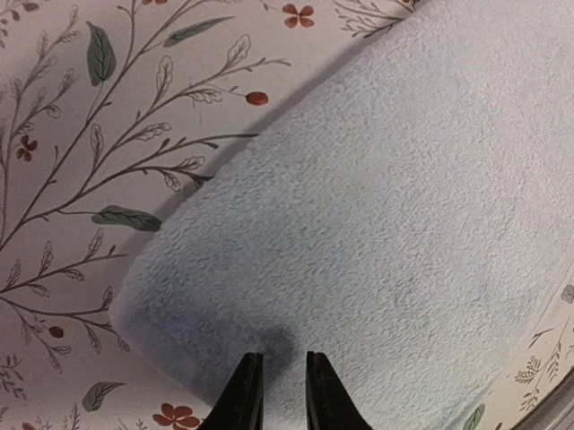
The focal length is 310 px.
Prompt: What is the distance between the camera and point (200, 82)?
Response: 0.105 meters.

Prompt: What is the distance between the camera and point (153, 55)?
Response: 0.103 meters.

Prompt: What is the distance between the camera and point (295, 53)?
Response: 0.109 meters.

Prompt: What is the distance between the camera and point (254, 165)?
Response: 0.107 meters.

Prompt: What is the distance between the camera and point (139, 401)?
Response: 0.104 meters.

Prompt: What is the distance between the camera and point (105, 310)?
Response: 0.102 meters.

